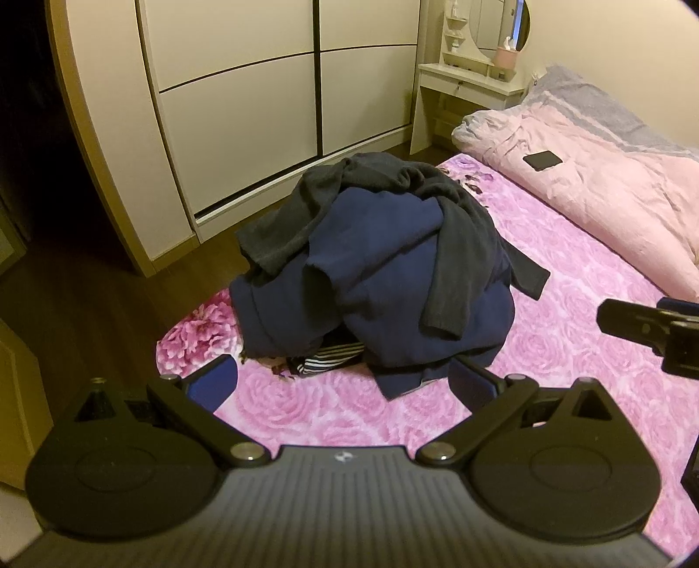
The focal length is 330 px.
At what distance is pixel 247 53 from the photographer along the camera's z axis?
117.9cm

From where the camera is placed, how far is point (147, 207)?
1.249 metres

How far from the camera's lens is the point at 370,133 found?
2.025m

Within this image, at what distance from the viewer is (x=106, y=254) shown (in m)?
1.511

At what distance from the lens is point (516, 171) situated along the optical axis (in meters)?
0.979

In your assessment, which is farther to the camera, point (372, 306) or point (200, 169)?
point (200, 169)

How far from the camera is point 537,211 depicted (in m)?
0.920

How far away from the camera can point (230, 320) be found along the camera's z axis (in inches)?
24.69

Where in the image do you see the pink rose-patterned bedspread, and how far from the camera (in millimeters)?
(568, 349), 605 millimeters

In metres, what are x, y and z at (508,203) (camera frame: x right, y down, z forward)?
(0.517, -0.240, 0.929)

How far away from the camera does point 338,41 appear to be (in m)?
1.440

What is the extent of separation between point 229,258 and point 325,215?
3.621 ft

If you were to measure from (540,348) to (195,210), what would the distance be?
1.544m

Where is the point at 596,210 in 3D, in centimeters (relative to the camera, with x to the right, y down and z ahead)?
(82.4, -22.6, 81.9)

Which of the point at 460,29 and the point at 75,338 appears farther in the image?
the point at 460,29

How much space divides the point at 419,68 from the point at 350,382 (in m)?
2.026

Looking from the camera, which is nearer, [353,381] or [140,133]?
[353,381]

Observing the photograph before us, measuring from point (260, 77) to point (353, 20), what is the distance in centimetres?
66.3
